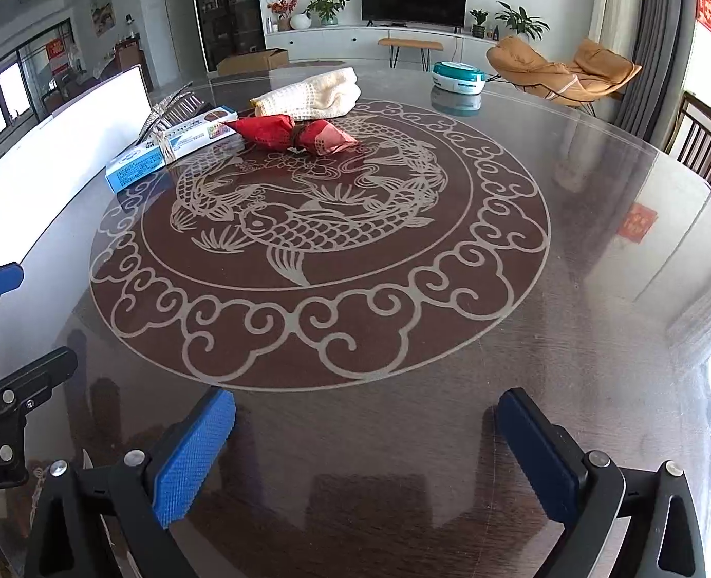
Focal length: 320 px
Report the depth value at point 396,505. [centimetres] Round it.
About 9 centimetres
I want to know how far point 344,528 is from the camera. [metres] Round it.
About 0.09 metres
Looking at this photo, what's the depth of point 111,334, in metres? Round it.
About 0.14 metres
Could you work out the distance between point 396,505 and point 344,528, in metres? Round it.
About 0.02 metres
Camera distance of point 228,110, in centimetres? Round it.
About 27 centimetres
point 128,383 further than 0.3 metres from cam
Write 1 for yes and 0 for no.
0
